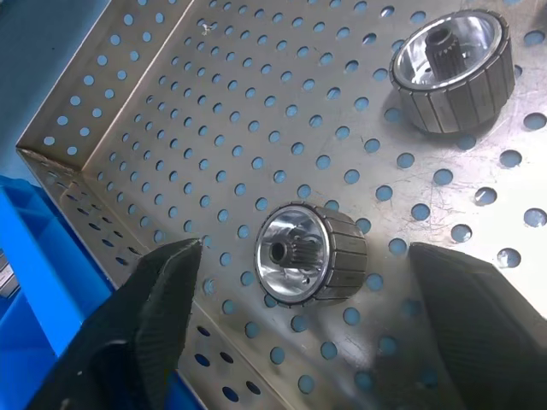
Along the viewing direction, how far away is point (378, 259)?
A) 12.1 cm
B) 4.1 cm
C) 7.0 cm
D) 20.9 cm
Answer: A) 12.1 cm
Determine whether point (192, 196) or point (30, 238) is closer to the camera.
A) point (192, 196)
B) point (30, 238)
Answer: B) point (30, 238)
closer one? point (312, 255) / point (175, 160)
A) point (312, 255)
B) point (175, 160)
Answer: A) point (312, 255)
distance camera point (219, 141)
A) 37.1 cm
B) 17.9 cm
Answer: B) 17.9 cm
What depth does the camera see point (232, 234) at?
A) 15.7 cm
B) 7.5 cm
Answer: A) 15.7 cm
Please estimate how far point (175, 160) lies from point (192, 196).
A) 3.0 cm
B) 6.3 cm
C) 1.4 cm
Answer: A) 3.0 cm
